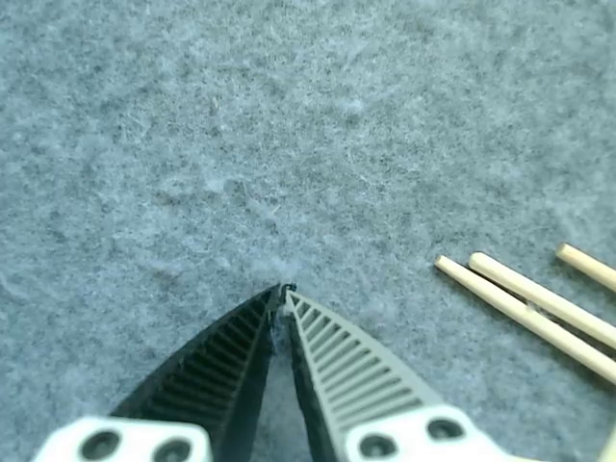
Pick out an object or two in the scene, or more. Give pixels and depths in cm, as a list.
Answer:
- chopsticks (525, 290): 13.2 cm

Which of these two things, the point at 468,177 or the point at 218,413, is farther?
the point at 468,177

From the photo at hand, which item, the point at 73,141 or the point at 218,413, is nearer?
the point at 218,413

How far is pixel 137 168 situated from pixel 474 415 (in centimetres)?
13.0

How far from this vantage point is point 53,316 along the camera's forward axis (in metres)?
0.133

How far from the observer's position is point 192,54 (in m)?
0.140

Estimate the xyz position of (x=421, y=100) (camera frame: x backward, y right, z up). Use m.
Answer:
(-0.140, 0.036, 0.042)

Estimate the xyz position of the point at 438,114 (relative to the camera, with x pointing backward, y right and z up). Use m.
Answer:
(-0.140, 0.042, 0.037)

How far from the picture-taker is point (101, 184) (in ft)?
0.449

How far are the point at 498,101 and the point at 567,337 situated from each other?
0.248 feet

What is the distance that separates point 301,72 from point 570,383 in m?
0.129

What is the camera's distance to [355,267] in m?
0.136

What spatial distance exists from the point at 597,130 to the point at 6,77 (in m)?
0.190

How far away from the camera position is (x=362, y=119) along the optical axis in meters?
0.139

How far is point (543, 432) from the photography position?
5.28 inches

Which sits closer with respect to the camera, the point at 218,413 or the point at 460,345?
the point at 218,413

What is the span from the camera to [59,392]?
5.18 inches

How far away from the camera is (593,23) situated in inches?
5.61
